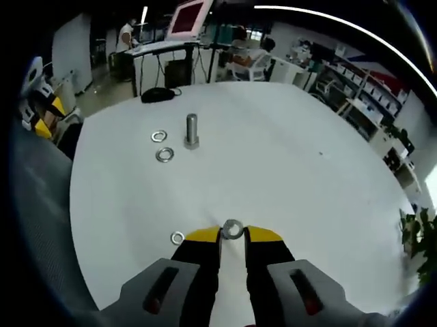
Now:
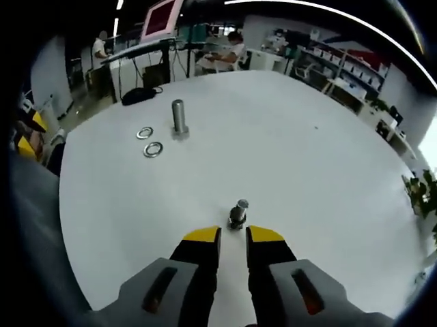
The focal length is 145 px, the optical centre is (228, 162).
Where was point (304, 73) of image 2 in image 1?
[324, 88]
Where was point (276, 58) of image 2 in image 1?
[299, 70]
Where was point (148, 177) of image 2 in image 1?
[157, 180]
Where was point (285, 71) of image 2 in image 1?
[305, 84]
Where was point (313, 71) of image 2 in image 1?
[334, 87]
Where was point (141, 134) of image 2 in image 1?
[155, 137]
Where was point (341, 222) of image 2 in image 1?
[325, 249]
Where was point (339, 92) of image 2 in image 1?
[356, 113]
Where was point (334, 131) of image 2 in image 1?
[341, 158]
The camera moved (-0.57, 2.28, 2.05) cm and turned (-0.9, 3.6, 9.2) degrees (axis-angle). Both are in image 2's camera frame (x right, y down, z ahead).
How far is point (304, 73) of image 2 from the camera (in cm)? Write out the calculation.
Same point in image 1: (324, 88)
Lens distortion: too large to triangulate
Depth ~ 367.5 cm
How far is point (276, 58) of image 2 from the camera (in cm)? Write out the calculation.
Same point in image 1: (299, 70)
Lens distortion: too large to triangulate
Depth ~ 297.1 cm
